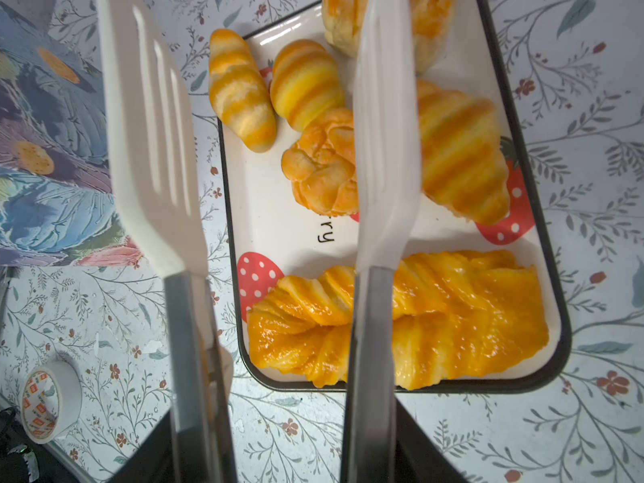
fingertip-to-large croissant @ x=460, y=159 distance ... 8 inches
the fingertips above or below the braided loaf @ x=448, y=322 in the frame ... below
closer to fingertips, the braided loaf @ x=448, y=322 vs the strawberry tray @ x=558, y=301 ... the braided loaf
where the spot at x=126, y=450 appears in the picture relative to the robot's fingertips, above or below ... below
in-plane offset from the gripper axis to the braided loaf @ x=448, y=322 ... right 5 inches / down 2 inches
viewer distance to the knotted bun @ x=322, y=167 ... 9 inches
